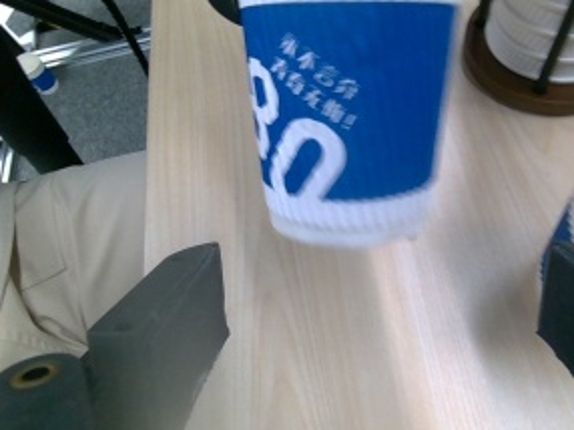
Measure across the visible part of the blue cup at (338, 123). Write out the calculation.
Real size ≈ 5.4 cm
Edges: (255, 123), (440, 123)
Size in pixels = 440 − 255 = 185 px
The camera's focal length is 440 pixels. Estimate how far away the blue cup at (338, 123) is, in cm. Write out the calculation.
Distance from the camera = focal length × real size ÷ size in pixels = 440 × 5.4 ÷ 185 = 12.8 cm
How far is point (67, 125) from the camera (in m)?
1.190
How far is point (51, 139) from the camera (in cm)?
45.0
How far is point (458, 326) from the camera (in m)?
0.215
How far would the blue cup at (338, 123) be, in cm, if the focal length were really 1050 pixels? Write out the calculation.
Distance from the camera = focal length × real size ÷ size in pixels = 1050 × 5.4 ÷ 185 = 30.6 cm
